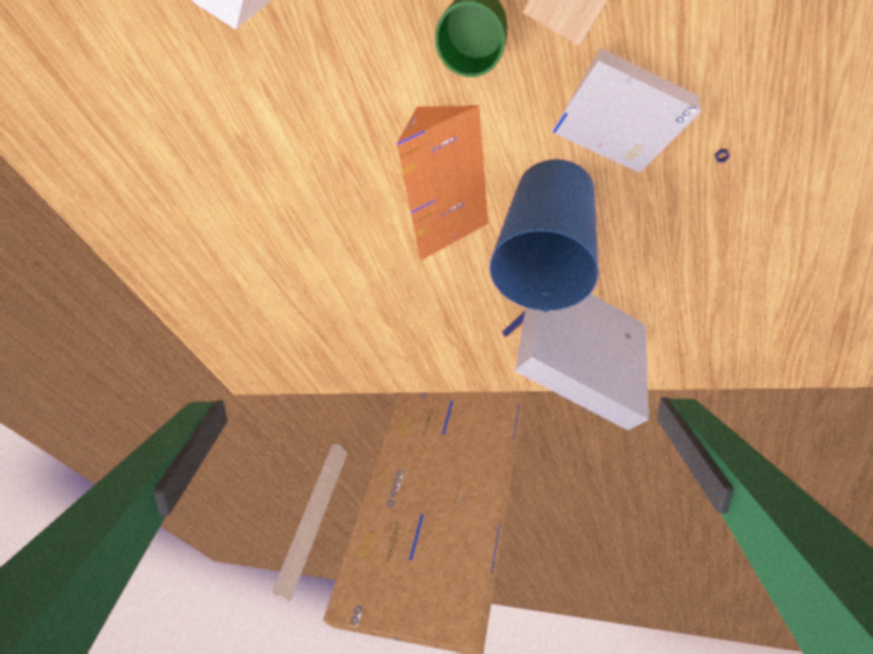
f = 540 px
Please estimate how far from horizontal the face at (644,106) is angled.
About 18°
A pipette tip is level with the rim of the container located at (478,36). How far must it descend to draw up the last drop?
About 3 centimeters
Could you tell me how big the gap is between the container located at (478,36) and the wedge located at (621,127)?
About 6 centimeters
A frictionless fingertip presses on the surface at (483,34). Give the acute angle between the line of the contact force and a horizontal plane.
About 90°
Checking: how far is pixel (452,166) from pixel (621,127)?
About 14 centimeters
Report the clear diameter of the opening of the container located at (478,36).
About 5 centimeters
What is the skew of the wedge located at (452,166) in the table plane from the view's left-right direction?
About 82°
